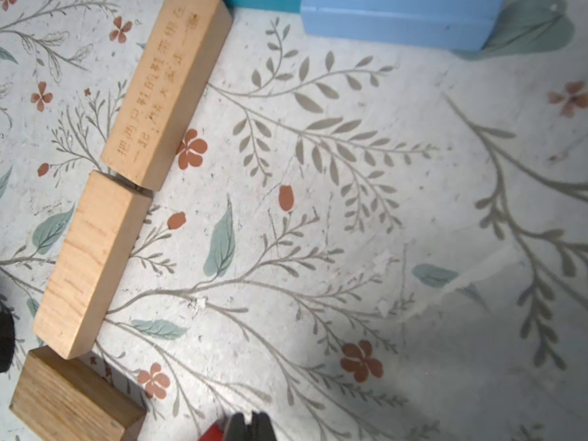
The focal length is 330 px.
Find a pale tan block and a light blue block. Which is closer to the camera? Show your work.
Pale tan block: at (194, 19), depth ≈ 12.9 cm
Light blue block: at (426, 0), depth ≈ 10.3 cm
Depths: 10.3 < 12.9
Closer: light blue block
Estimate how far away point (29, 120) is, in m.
0.177
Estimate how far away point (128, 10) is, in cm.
15.8
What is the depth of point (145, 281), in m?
0.150
